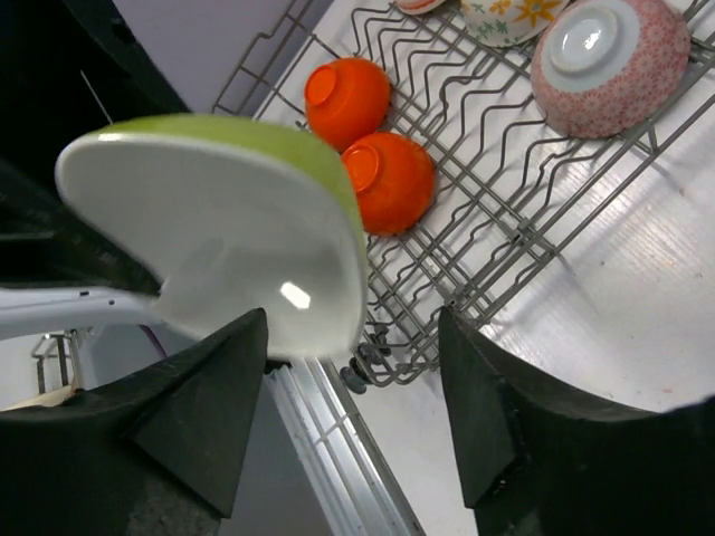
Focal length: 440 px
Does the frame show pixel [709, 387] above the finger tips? no
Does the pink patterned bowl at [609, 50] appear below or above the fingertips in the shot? above
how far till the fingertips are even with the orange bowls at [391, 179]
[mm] 251
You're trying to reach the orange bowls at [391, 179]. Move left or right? right
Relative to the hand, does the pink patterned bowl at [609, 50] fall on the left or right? right
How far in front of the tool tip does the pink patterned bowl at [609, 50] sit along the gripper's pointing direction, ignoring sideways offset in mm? 235
